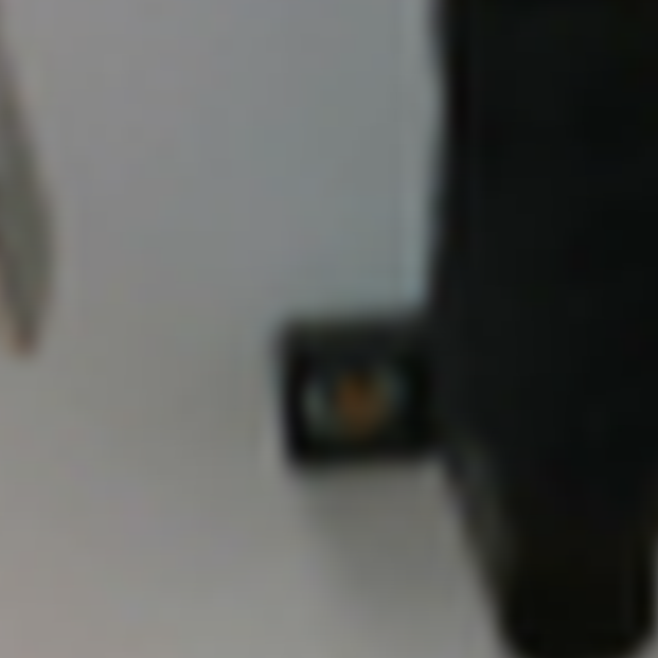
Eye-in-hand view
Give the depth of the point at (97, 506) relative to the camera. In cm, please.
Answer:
The point at (97, 506) sits about 26.9 centimeters away.
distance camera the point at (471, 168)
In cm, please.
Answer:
16.6 centimeters, roughly.
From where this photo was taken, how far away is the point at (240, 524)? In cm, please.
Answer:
27.0 centimeters from the camera.
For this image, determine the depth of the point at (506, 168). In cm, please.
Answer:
Somewhere near 16.4 centimeters.
